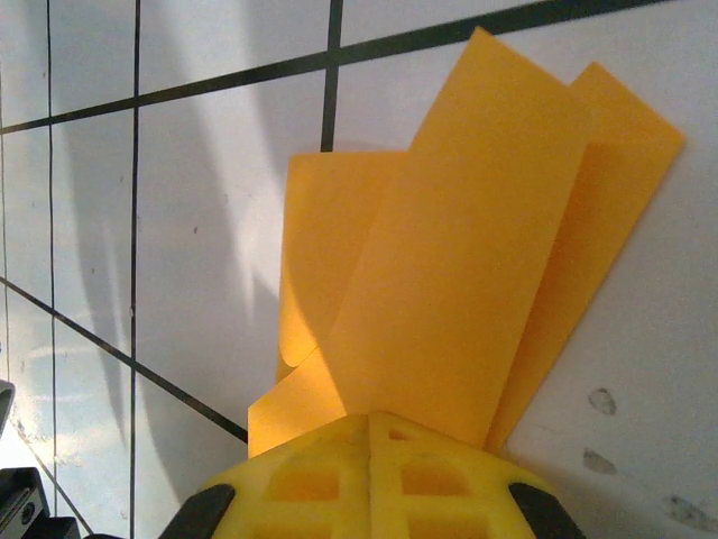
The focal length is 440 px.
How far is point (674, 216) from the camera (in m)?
0.060
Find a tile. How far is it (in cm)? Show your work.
Position in the image: (93, 146)
Endpoints: (90, 330), (93, 117)
Span in pixels = √((93 − 90)² + (330 − 117)²) = 213 px
Real span ≈ 9.4 cm
Depth = focal length × real span ÷ span in pixels = 440 × 9.4 ÷ 213 = 19.4 cm
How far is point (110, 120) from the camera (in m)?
0.177
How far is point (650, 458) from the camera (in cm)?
6.3
